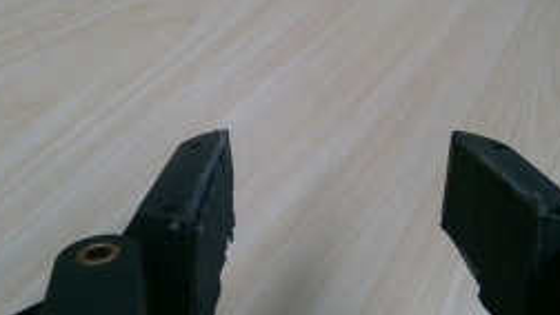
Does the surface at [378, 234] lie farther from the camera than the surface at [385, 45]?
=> No.
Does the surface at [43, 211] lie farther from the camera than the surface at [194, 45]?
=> No.
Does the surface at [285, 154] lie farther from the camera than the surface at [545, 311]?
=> Yes.
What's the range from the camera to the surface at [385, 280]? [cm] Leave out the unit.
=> 16.7
